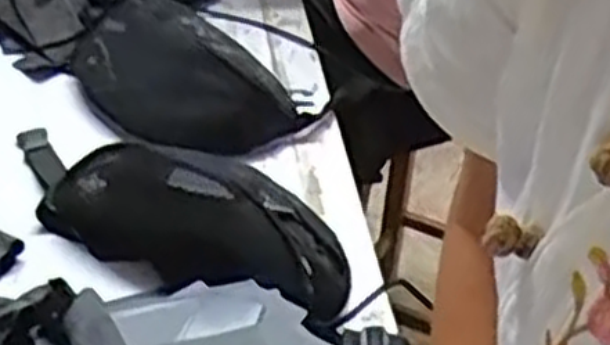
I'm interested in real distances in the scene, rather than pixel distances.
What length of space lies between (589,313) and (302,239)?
0.569 meters

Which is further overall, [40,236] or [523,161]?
[40,236]

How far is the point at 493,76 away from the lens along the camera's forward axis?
0.352m

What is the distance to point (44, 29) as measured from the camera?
1.189 m

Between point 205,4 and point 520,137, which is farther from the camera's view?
point 205,4

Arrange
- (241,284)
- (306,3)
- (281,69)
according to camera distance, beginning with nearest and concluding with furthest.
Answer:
1. (241,284)
2. (281,69)
3. (306,3)

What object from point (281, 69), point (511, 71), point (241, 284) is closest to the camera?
point (511, 71)

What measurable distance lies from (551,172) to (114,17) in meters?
0.877

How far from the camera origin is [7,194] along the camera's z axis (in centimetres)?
116.9

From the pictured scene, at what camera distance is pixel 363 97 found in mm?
1120

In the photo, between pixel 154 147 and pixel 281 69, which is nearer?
pixel 154 147

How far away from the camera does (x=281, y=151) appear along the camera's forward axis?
3.376 ft

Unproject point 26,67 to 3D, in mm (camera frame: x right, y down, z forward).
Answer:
(-318, -120, 1162)

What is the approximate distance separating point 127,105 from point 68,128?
237 mm

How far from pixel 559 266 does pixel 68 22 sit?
0.986 metres

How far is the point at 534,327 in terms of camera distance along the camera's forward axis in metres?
0.304

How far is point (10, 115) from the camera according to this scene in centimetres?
116.6

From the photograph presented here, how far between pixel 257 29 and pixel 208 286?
49.2 cm

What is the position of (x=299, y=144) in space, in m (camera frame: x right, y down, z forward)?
(-0.006, -0.028, 1.041)

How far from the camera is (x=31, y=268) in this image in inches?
36.14

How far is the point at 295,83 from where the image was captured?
1151 millimetres

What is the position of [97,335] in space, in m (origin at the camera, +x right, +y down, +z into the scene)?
(-0.142, 0.111, 0.700)
